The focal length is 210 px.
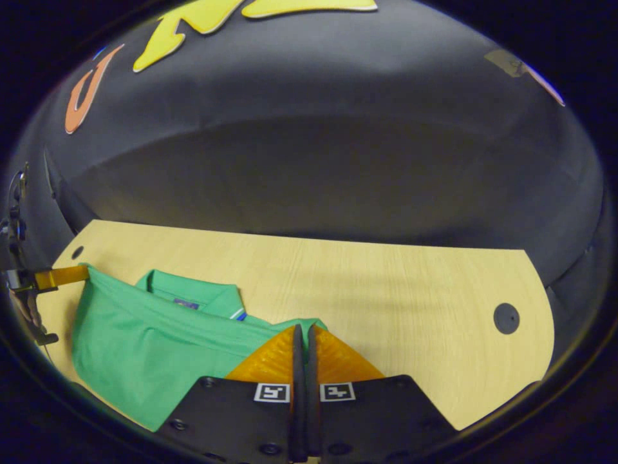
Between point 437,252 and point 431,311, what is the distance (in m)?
0.111

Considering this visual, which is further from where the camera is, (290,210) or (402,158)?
(290,210)

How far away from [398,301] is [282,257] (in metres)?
0.154

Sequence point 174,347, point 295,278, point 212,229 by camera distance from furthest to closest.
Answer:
point 212,229
point 295,278
point 174,347

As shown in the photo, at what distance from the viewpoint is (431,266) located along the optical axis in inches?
9.15

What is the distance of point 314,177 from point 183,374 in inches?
10.56

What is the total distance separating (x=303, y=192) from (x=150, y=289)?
0.809 feet

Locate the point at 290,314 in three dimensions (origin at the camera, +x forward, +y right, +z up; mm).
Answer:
(190, -18, -93)

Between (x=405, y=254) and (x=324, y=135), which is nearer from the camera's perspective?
(x=324, y=135)

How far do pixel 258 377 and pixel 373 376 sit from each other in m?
0.054

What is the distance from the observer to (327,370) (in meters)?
0.079

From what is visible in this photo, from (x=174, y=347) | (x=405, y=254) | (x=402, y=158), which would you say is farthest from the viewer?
(x=405, y=254)

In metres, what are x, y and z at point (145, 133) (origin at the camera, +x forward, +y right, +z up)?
(0.185, -0.225, 0.160)

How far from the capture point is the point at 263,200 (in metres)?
0.258

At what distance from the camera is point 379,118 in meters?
0.162

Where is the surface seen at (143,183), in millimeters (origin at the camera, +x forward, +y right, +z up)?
(253, -272, 95)

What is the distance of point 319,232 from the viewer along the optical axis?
11.42 inches

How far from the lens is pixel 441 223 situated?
0.244 meters

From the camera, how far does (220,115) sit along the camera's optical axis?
0.570 ft

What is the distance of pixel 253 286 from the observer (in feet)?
0.727

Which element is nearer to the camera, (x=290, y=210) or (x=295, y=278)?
(x=295, y=278)

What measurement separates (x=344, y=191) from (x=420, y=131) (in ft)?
0.386

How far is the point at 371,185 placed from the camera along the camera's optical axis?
0.221 m
